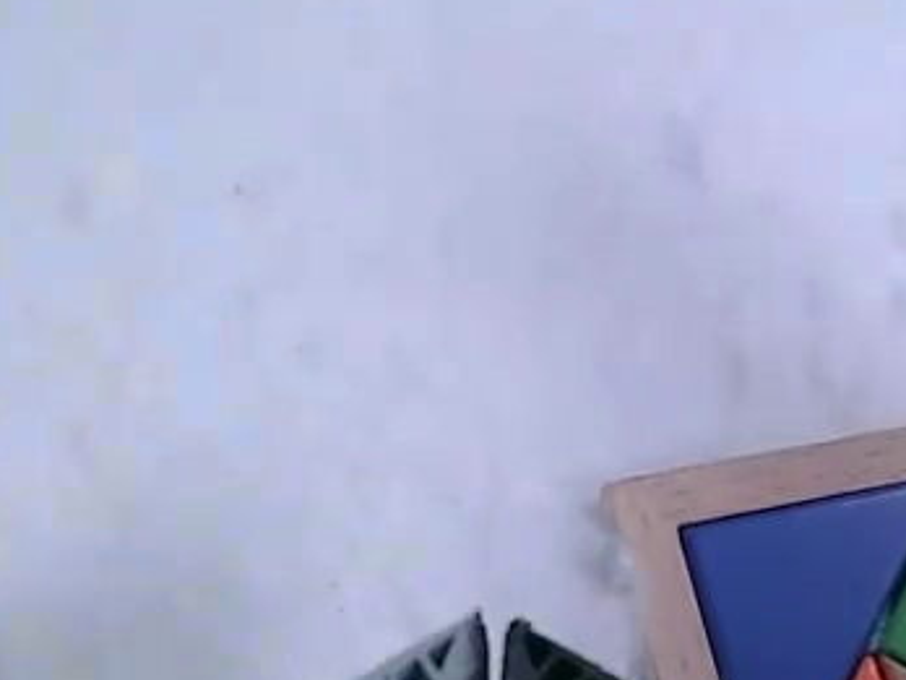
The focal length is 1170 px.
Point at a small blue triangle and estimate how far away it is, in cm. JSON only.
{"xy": [792, 582], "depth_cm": 18.6}
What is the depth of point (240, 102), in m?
0.213
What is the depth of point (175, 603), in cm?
18.0
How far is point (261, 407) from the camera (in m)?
0.193
